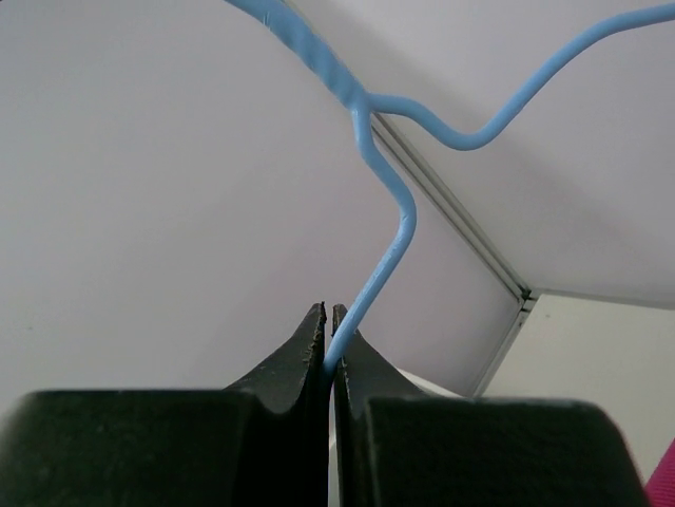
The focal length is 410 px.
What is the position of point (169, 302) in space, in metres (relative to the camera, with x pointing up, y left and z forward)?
(-0.065, 0.242, 0.592)

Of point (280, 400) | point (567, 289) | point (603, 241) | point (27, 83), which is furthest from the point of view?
point (567, 289)

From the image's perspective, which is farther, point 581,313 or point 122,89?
point 581,313

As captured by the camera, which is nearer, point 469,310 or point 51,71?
point 51,71

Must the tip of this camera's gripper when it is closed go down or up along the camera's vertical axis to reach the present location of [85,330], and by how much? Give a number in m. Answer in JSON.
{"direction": "down", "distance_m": 0.077}

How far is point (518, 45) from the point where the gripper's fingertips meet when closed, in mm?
463

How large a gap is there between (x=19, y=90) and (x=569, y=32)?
638 mm

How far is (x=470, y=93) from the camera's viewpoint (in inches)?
22.17

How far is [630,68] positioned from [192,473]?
0.534m

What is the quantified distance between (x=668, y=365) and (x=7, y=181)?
0.912 m

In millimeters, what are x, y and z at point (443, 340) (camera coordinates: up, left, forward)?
(-167, -212, 824)

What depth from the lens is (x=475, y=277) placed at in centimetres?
85.2

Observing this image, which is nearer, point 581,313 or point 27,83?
point 27,83

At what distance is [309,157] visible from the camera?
677 millimetres

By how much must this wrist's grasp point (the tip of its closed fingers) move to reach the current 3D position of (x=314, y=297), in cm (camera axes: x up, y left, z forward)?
(-4.7, 3.4, 54.6)

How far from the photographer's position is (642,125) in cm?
45.2

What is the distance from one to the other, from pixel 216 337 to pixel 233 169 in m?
0.255

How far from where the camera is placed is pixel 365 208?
0.729m

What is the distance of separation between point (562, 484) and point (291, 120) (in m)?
0.678

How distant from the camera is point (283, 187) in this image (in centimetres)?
66.0

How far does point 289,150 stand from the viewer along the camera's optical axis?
66.1 cm

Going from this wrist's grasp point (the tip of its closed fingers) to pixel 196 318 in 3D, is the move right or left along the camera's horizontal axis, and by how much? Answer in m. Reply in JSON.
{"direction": "left", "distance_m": 0.204}

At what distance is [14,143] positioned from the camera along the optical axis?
504mm

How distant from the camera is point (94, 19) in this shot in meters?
0.533

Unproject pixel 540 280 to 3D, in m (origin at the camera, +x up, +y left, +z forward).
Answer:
(-0.047, -0.406, 0.822)

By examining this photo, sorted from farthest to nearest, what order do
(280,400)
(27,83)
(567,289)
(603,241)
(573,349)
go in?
(567,289) → (573,349) → (603,241) → (27,83) → (280,400)

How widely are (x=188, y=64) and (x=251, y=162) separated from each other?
0.524 ft
